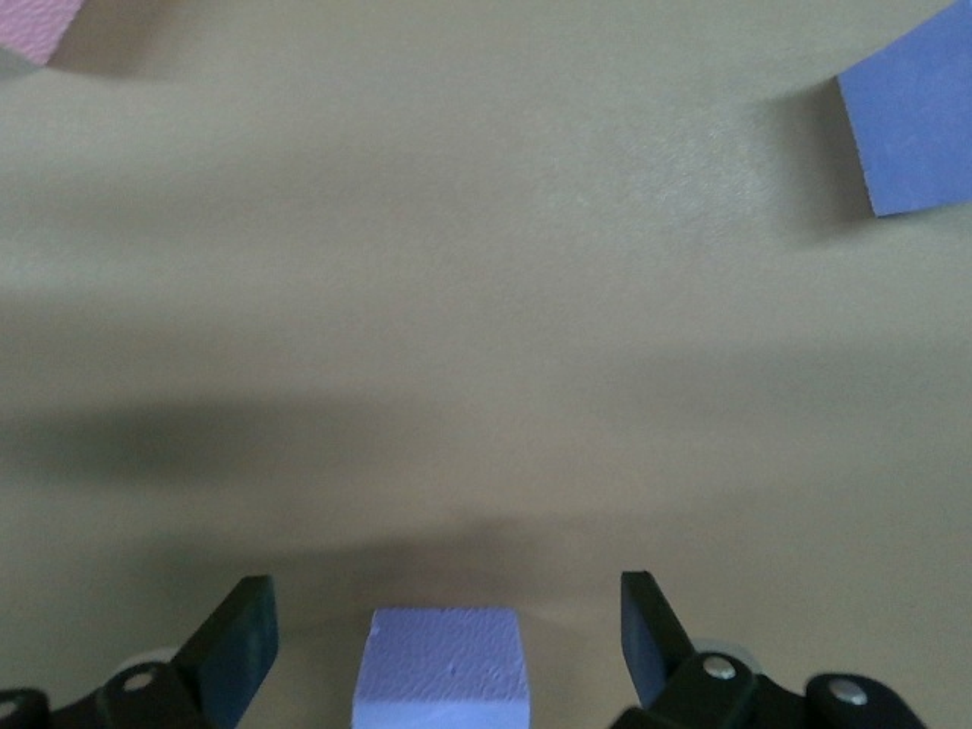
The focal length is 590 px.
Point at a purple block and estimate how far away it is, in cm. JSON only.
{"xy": [442, 672], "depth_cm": 20.9}
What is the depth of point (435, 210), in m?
0.227
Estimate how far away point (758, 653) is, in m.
0.255
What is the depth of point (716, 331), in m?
0.237
